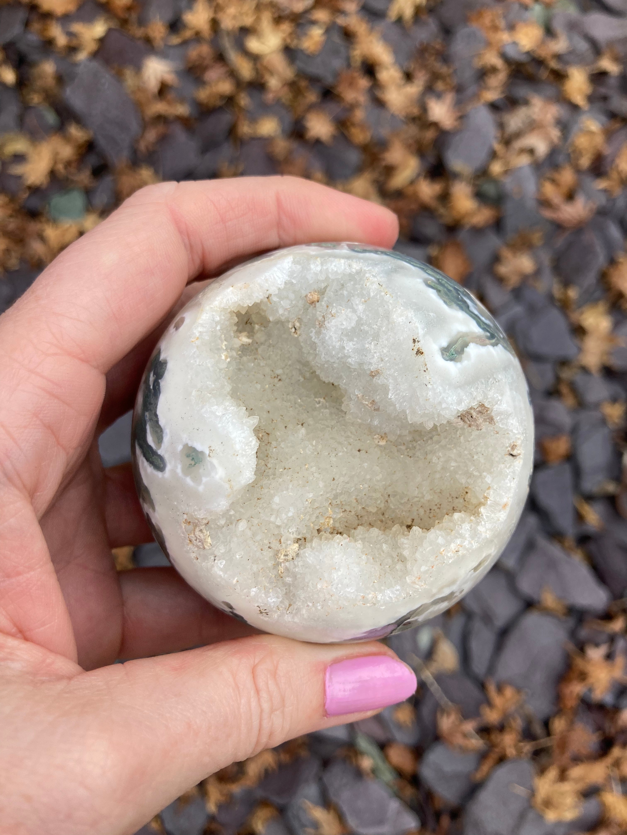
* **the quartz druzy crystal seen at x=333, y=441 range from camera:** 0.18 metres
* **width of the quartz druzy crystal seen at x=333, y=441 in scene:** 0.07 metres
